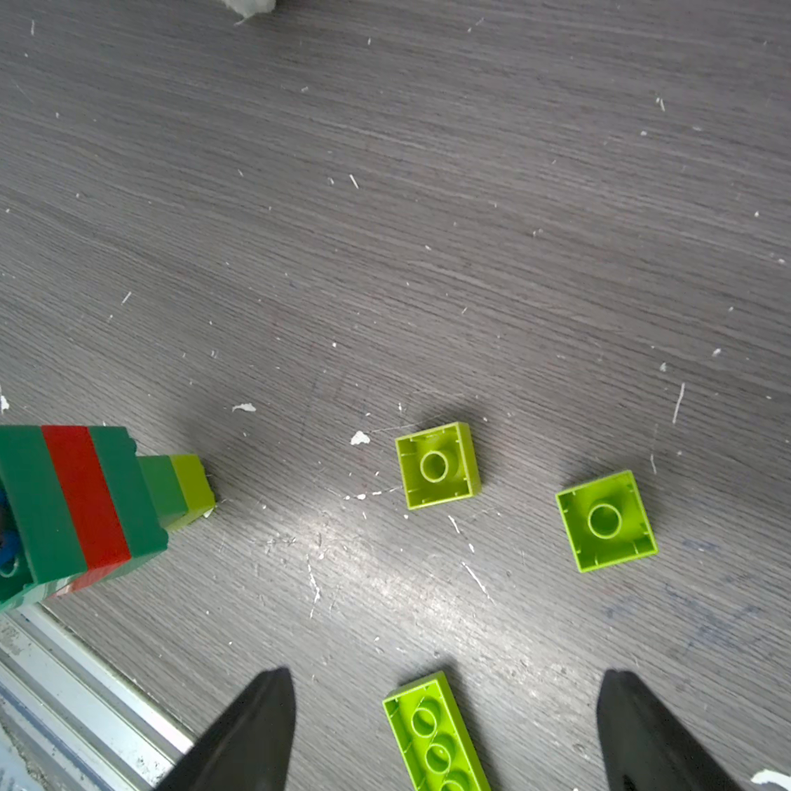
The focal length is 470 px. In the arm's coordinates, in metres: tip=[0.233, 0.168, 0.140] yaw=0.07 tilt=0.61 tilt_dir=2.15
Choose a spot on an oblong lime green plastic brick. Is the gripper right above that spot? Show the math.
Oblong lime green plastic brick: pixel (440, 758)
Going straight down, the gripper lands at: (548, 560)
Gap right in the picture: about -0.050 m
Gap up in the picture: about -0.090 m
Picture right, in the arm's axes = (cos(yaw), sin(yaw)) = (cos(0.07), sin(0.07)) = (0.998, 0.070)
Picture up, in the arm's axes = (-sin(yaw), cos(yaw)) = (-0.070, 0.998)
Move = gap right * picture right + gap up * picture up = -0.050 * (0.998, 0.070) + (-0.090) * (-0.070, 0.998) = (-0.044, -0.093) m
New position = tip + move = (0.233, 0.168) + (-0.044, -0.093) = (0.189, 0.075) m
Length of the move = sqrt((-0.044)^2 + (-0.093)^2) = 0.103 m
Lined up (within 0.02 m)? 0.103 >= 0.02, so no
